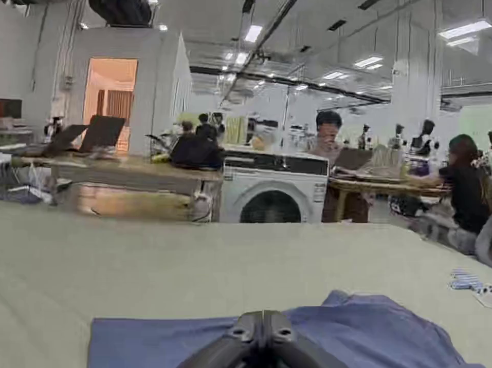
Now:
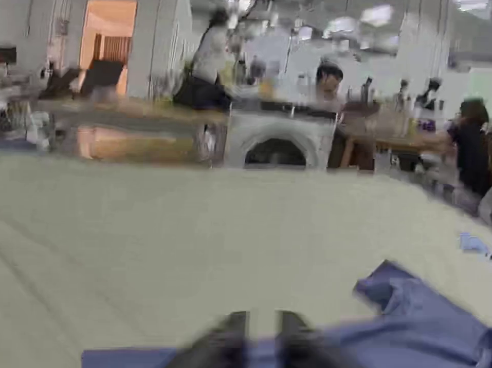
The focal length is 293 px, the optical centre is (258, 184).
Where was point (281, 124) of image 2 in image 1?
[275, 177]
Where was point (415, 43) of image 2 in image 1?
[407, 86]
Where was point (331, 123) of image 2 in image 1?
[324, 173]
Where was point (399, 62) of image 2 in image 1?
[393, 107]
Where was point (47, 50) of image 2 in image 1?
[51, 105]
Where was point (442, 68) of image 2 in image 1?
[435, 108]
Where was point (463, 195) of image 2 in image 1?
[459, 235]
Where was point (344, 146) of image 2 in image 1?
[337, 198]
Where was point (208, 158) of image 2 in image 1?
[205, 213]
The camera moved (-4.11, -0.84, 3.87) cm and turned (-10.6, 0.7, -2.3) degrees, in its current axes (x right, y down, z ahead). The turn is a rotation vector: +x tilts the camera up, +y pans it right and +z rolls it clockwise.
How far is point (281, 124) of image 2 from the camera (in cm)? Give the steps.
Match in image 1: (275, 177)
Lens distortion: small
With the camera's turn undone = (275, 177) rotated by (10.6, -0.7, 2.3) degrees = (273, 123)
Shift in x = 273 - 281 = -8 px, too small to triangulate
Depth ≈ 147.2 cm
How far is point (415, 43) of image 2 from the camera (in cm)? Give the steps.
Match in image 1: (407, 86)
Lens distortion: too large to triangulate
Depth ≈ 557.9 cm
